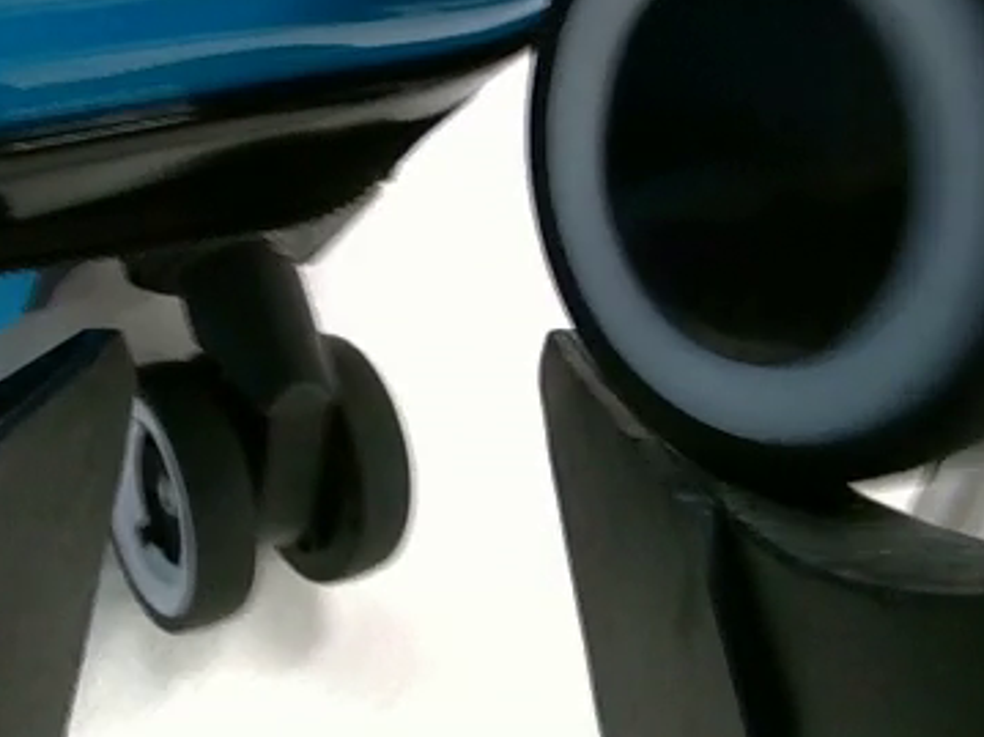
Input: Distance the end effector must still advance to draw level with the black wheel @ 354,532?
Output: 0.8 cm
